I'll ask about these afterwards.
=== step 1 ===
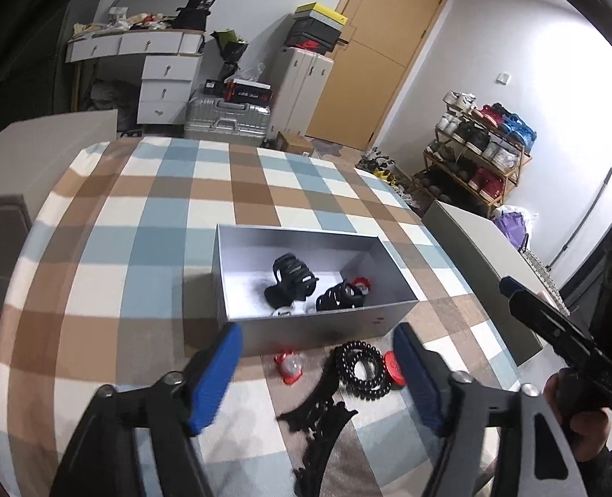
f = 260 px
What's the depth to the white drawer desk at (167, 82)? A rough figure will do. From where the picture was taken, the white drawer desk at (167, 82) is about 113 centimeters away.
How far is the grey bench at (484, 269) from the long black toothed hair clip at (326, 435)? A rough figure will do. The direct distance between the grey bench at (484, 269) and the long black toothed hair clip at (326, 435) works out to 44 centimeters.
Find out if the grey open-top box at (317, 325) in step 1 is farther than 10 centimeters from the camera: Yep.
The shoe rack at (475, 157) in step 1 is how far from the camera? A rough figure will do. The estimated depth of the shoe rack at (475, 157) in step 1 from the camera is 128 centimeters.
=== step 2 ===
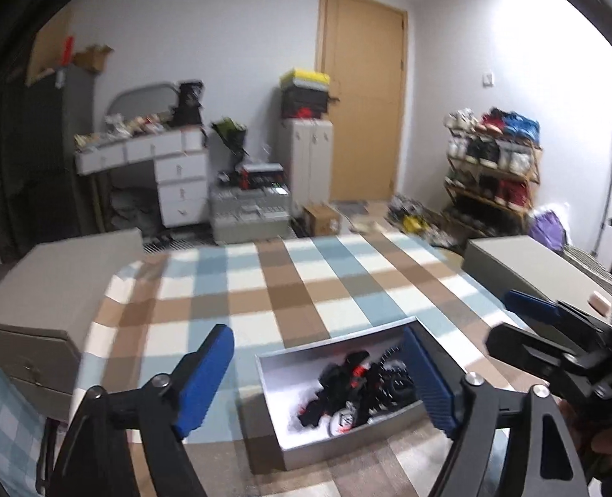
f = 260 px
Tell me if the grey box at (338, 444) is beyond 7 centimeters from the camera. Yep.
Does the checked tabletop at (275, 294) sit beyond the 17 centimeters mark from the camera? Yep.
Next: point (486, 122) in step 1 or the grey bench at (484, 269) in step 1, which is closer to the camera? Checking point (486, 122) in step 1 against the grey bench at (484, 269) in step 1, the one with less depth is the grey bench at (484, 269) in step 1.
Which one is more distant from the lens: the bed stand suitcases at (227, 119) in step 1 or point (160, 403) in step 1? Of the pair the bed stand suitcases at (227, 119) in step 1 and point (160, 403) in step 1, the one farther out is the bed stand suitcases at (227, 119) in step 1.
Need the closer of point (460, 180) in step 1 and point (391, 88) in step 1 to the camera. Comparing point (460, 180) in step 1 with point (391, 88) in step 1, the nearer to the camera is point (460, 180) in step 1.
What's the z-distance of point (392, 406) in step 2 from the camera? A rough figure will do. Judging by eye, point (392, 406) in step 2 is 21 centimeters from the camera.
